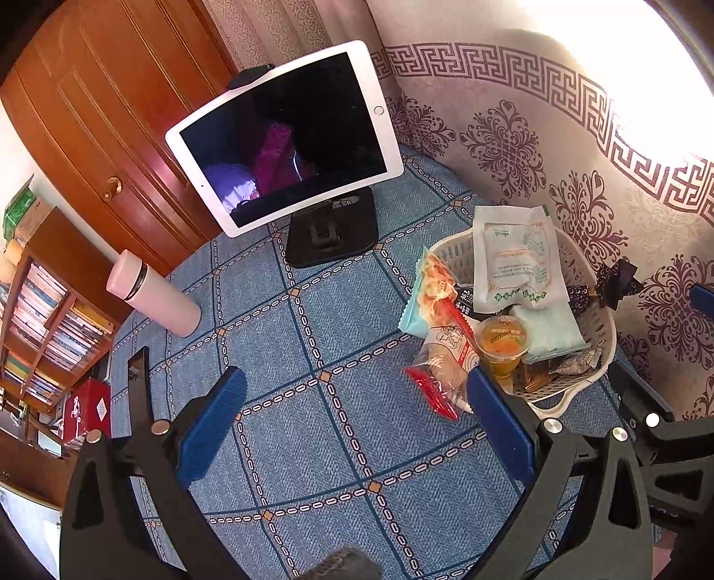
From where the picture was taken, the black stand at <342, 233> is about 38cm away.
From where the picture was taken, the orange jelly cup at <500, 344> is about 17cm away.
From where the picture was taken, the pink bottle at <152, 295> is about 30cm away.
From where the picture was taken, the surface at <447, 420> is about 22cm away.
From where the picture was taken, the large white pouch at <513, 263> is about 19cm away.
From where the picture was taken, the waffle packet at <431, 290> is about 20cm away.
